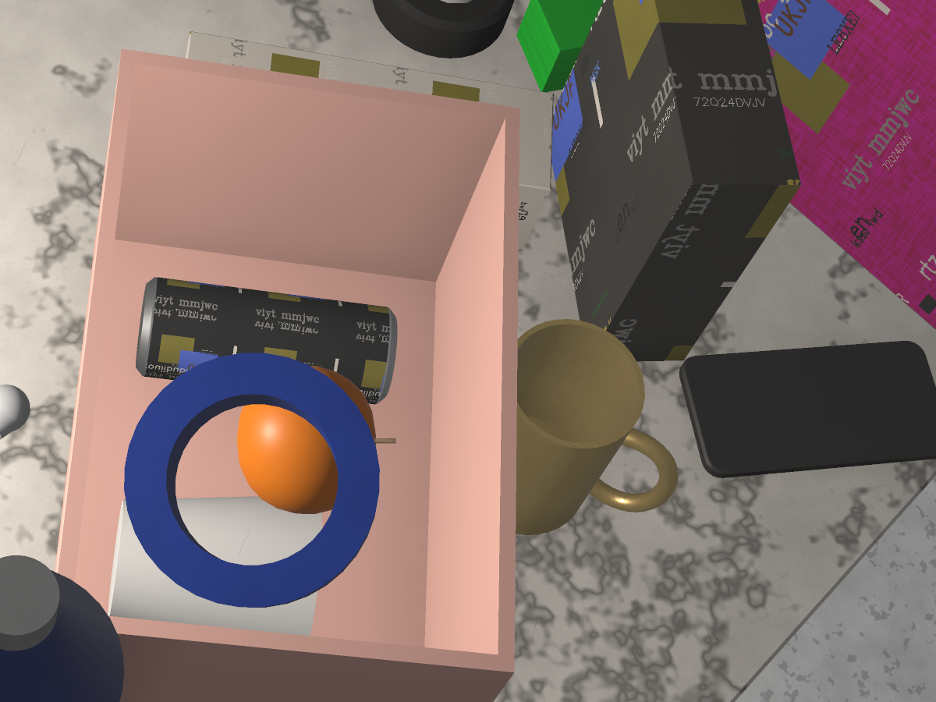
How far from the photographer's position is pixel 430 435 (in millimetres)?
1161

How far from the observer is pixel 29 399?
3.676 feet

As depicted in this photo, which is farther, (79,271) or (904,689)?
(904,689)

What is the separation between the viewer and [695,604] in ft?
3.778

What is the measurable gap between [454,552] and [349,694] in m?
0.123

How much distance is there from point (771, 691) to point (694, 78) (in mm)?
904

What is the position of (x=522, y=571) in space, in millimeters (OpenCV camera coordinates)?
(30, 118, 1138)

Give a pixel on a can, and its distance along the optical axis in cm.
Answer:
(264, 325), 110.9 cm

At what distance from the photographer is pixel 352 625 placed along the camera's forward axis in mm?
1098

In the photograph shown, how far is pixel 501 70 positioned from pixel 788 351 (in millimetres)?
246

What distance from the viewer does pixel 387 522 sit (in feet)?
3.707

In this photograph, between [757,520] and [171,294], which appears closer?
[171,294]

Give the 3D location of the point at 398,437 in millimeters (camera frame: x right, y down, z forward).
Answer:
(-38, 47, 1156)

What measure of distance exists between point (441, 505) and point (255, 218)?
0.620ft

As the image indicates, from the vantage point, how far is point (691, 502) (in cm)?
118.1

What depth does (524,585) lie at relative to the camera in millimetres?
1134

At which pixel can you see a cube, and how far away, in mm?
(555,37), 1257 mm

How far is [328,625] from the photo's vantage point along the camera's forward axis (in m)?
1.095

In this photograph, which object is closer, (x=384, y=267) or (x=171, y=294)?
(x=171, y=294)
